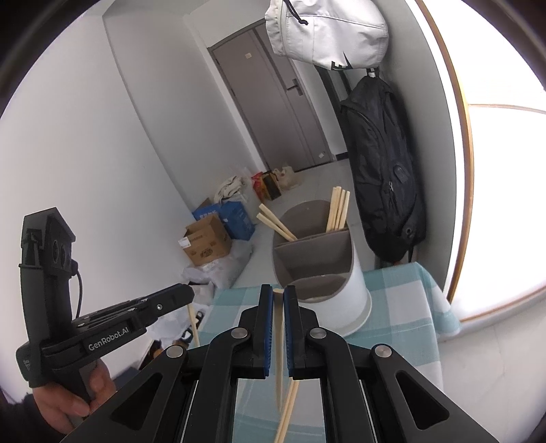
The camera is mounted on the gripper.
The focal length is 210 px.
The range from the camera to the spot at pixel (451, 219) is 27.4 centimetres.
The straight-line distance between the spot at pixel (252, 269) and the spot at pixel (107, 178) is 104.6 centimetres.
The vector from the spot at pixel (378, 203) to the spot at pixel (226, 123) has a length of 222.8 centimetres.
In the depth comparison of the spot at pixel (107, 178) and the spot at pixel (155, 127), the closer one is the spot at pixel (107, 178).
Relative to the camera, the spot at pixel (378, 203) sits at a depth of 43.5 centimetres.
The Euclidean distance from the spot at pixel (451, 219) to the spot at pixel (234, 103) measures 264.1 centimetres.
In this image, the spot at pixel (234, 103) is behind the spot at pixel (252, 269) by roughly 90.0 centimetres.
